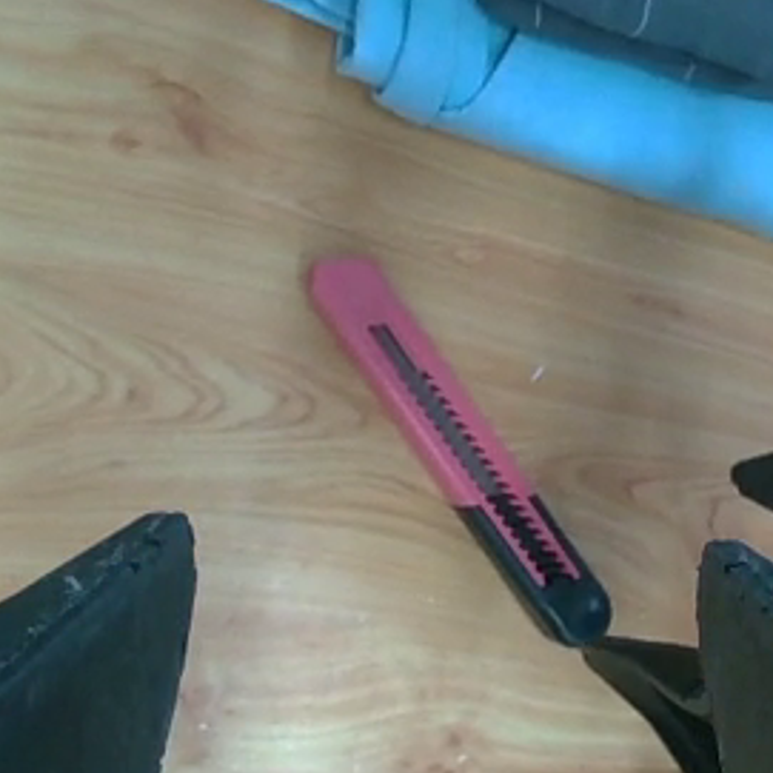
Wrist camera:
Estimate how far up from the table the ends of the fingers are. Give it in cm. 20.3 cm
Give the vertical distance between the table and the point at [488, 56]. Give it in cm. 3.7 cm
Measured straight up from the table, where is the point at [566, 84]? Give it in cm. 3.4 cm
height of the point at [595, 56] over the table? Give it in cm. 3.5 cm
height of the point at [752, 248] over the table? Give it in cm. 0.0 cm
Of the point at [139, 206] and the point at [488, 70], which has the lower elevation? the point at [139, 206]
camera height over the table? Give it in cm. 33.6 cm
